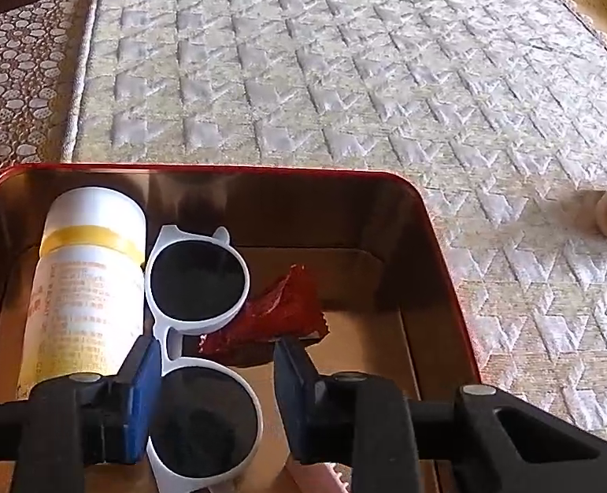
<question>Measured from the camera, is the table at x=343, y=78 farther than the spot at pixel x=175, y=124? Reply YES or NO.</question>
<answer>YES</answer>
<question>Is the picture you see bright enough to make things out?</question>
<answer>Yes, the scene is well lit and the main objects are easy to make out.</answer>
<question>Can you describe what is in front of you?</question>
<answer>I see an open tin with a red rim on a surface covered by a pale patterned cloth. Inside it are a white bottle with a yellow band, a pair of white-framed sunglasses and a crumpled red wrapper, and part of something pink shows at the bottom. My dark gripper fingers reach in from the lower edge of the view.</answer>
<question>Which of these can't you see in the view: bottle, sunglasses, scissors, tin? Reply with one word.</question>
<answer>Scissors</answer>
